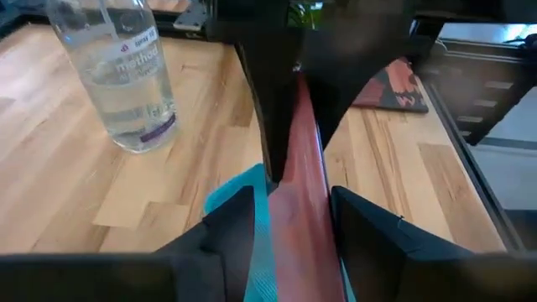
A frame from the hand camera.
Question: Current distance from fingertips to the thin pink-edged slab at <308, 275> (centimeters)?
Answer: 2.9

